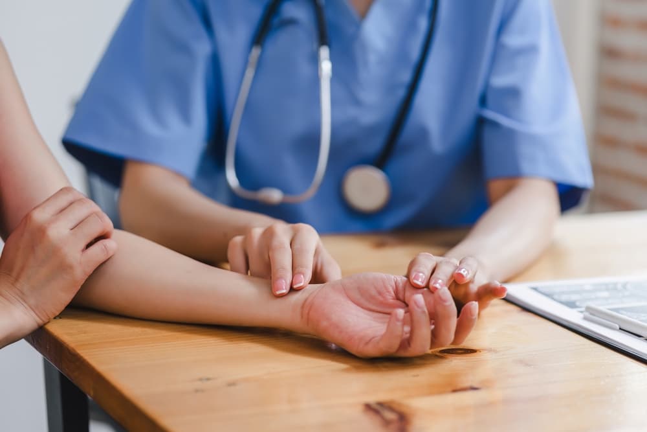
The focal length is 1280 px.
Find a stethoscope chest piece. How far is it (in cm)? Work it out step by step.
Pixel: (366, 188)
Edge pixels: (346, 173), (385, 204)
Apparent span = sqrt((385 - 346)^2 + (204 - 173)^2) = 50 px
True span ≈ 4.7 cm
Distance from the camera = focal length * true span / apparent span = 1280 * 4.7 / 50 = 120.3 cm
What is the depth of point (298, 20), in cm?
119.7
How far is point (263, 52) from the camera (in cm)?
120.2
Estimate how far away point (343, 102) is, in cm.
119.9
